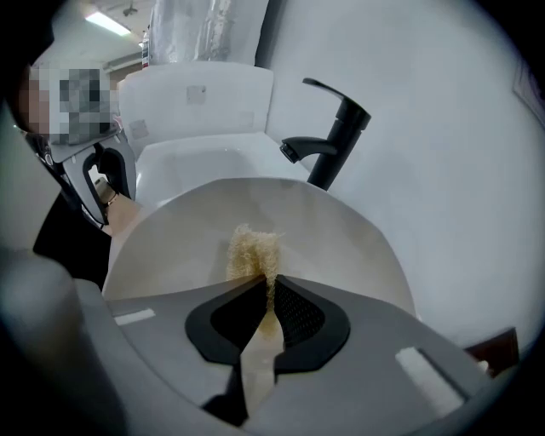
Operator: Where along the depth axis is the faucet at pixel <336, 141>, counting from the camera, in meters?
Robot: 0.144 m
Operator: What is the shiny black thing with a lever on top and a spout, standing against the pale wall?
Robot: It is a faucet.
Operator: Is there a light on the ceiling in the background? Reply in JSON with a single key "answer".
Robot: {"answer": "yes"}
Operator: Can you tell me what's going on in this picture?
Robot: A grey gripper with black jaws holds a pale yellow, rough-textured item in front of a white basin with a black faucet, while another gripper device is visible on the left.
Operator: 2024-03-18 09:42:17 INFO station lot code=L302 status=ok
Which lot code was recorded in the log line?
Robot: Lot code L302
